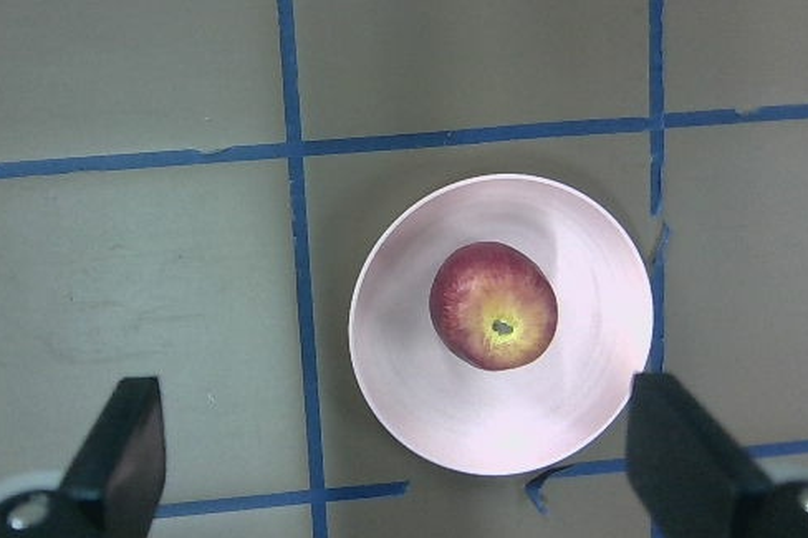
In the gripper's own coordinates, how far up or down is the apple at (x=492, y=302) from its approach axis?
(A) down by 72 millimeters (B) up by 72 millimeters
A
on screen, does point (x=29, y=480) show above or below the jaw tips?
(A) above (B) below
B
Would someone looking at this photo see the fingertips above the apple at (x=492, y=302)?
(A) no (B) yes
A
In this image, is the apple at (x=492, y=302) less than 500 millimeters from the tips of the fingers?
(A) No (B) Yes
B
